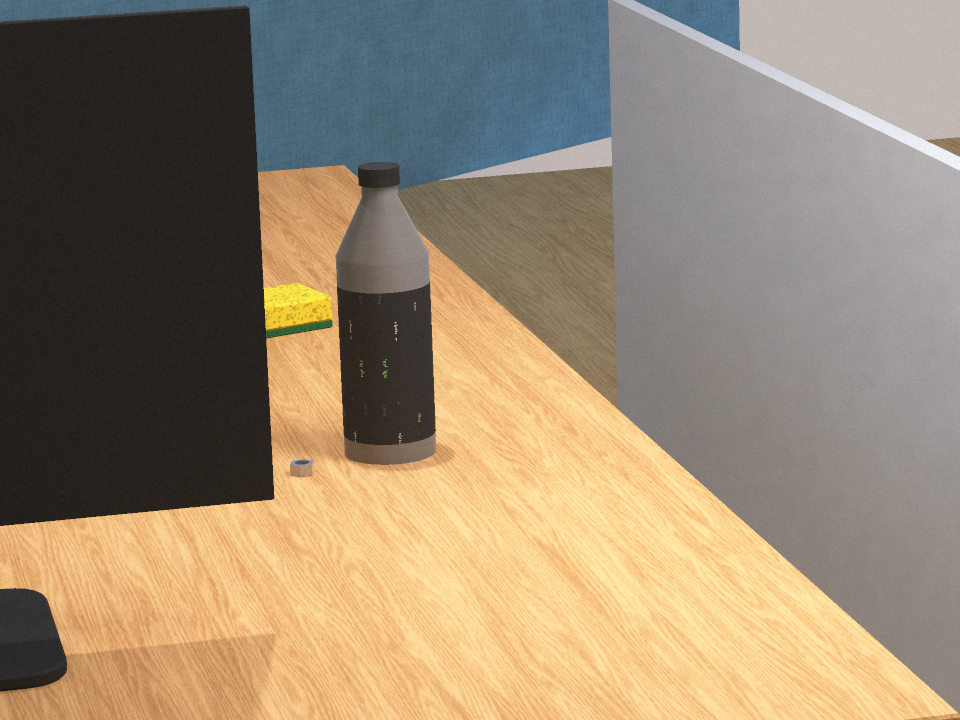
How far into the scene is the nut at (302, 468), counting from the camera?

2.45m

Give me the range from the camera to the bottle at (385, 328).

2.44m

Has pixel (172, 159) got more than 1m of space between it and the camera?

Yes

